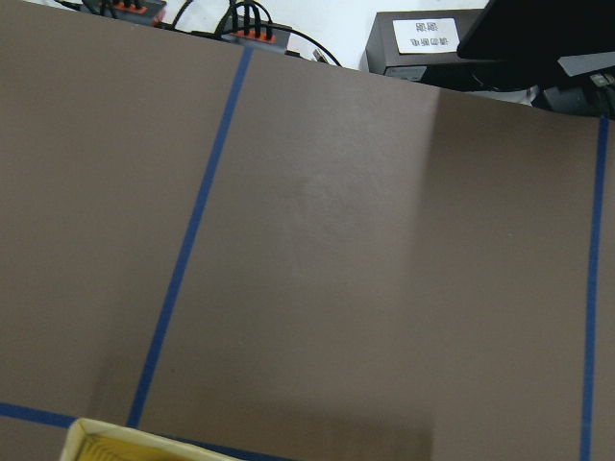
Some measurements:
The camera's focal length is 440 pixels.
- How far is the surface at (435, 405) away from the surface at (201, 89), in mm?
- about 390 millimetres
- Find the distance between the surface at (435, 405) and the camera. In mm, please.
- about 395 millimetres
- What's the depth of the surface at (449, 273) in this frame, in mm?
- about 432 millimetres
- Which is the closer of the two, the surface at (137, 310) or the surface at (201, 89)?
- the surface at (137, 310)
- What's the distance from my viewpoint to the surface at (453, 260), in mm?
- about 436 millimetres
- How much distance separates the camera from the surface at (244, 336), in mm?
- about 403 millimetres
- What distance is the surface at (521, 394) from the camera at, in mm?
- about 403 millimetres
